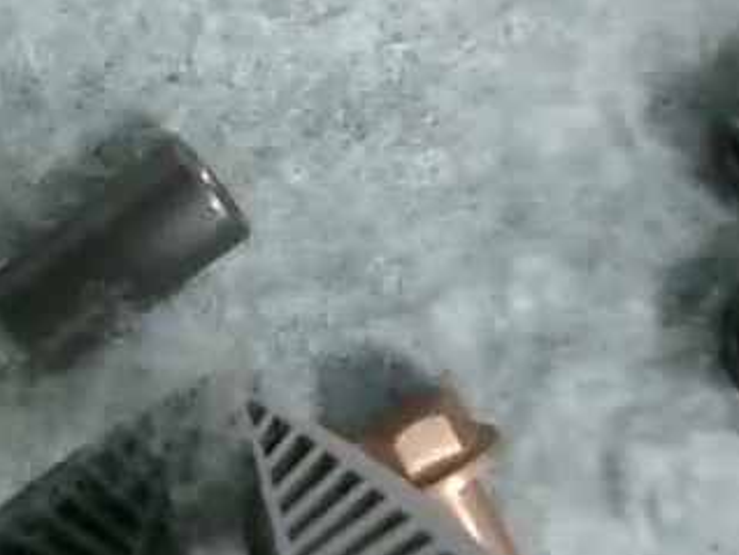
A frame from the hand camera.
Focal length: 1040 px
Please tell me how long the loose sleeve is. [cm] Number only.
3.5
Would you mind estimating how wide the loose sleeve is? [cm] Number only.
1.8
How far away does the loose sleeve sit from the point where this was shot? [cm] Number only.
13.9
